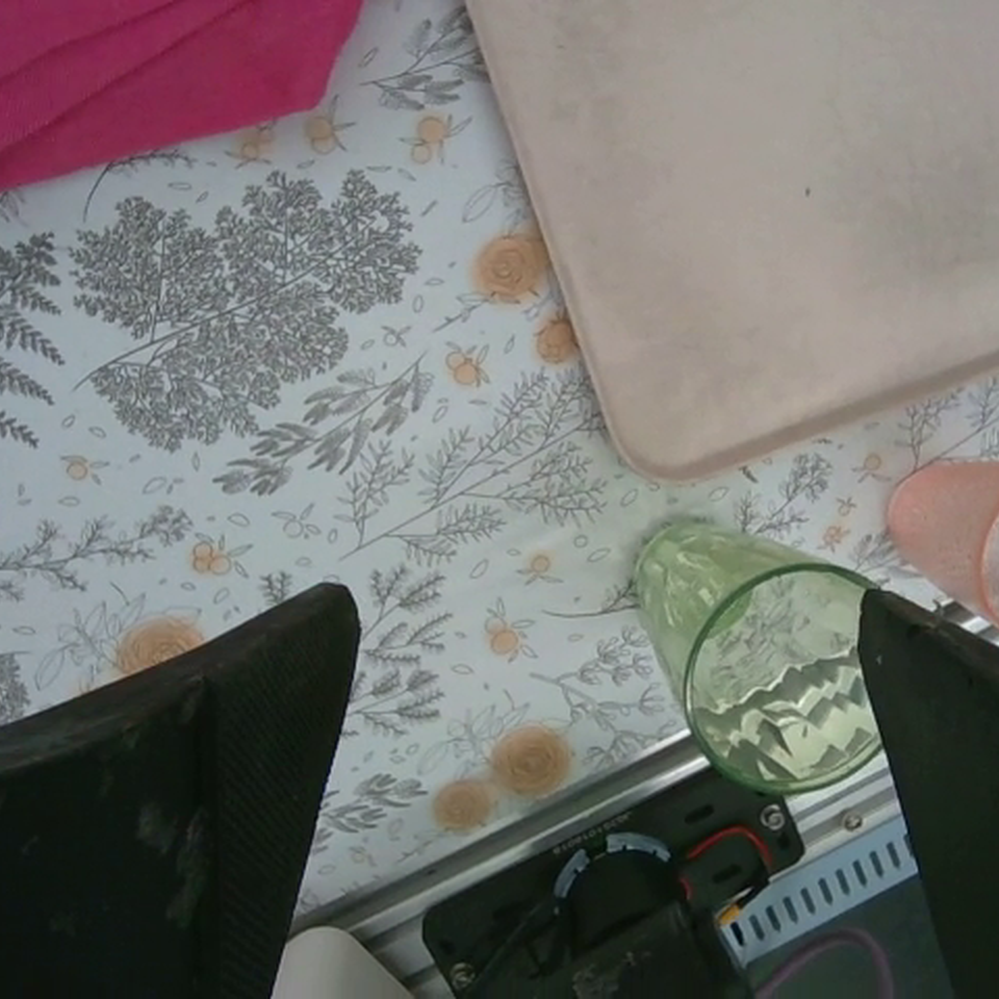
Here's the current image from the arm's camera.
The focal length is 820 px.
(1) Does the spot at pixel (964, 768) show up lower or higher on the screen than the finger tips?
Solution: The spot at pixel (964, 768) is lower in the photo.
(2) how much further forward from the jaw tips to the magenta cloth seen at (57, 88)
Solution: Roughly 23.8 centimetres ahead of the tips.
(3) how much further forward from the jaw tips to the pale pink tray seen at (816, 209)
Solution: Roughly 27.7 centimetres ahead of the tips.
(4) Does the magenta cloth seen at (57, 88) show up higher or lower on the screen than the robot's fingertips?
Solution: In the shot, the magenta cloth seen at (57, 88) appears higher than the robot's fingertips.
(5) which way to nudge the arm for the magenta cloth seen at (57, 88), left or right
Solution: It's left for the magenta cloth seen at (57, 88).
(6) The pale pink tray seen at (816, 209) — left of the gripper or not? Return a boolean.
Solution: False
